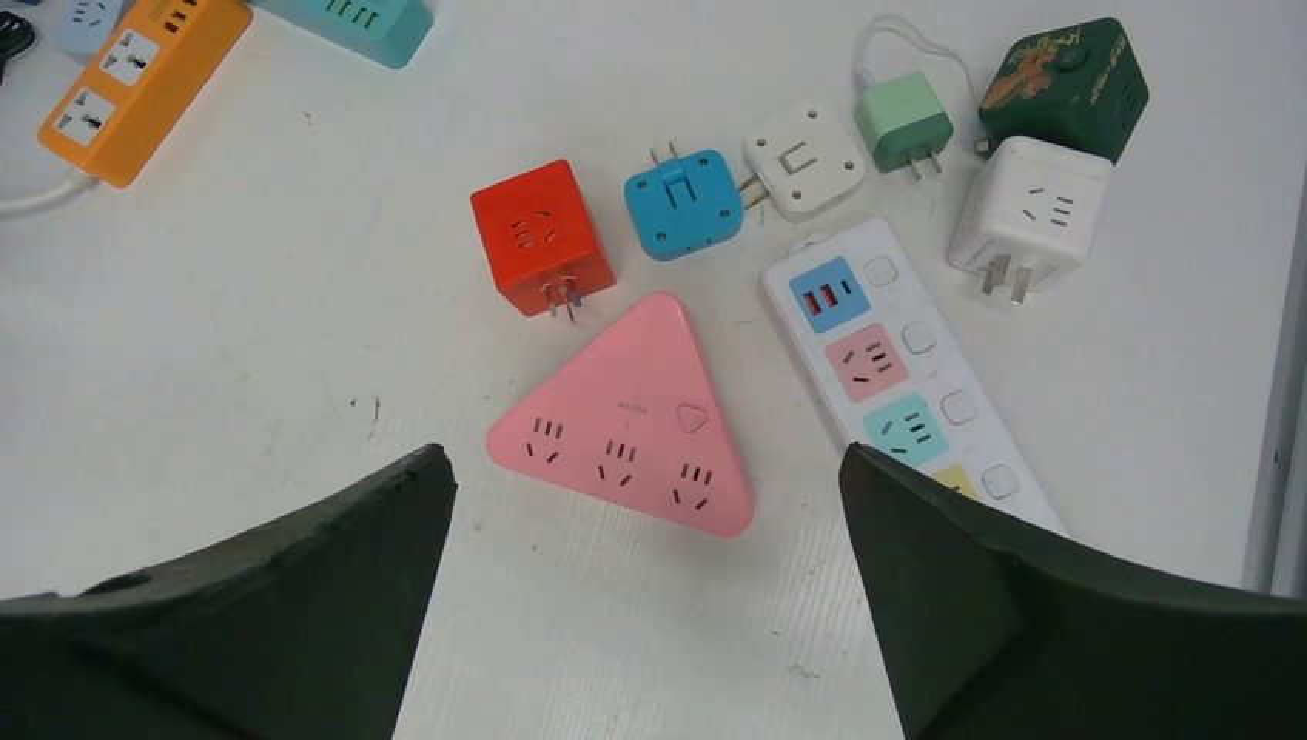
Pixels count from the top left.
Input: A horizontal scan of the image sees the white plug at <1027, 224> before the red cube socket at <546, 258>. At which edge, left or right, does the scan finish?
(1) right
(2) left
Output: 2
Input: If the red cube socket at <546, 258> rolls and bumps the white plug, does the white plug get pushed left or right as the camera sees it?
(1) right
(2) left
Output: 1
